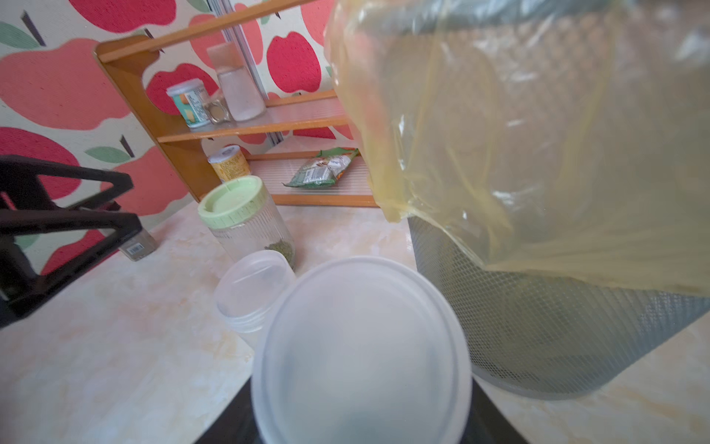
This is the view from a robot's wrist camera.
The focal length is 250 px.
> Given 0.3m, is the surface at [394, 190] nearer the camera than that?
Yes
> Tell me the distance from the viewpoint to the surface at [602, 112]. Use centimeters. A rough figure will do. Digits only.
7
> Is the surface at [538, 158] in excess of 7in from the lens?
No
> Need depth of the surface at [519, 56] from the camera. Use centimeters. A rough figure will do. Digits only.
7
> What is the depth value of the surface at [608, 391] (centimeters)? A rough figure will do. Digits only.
21
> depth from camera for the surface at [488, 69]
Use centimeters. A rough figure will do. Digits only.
7
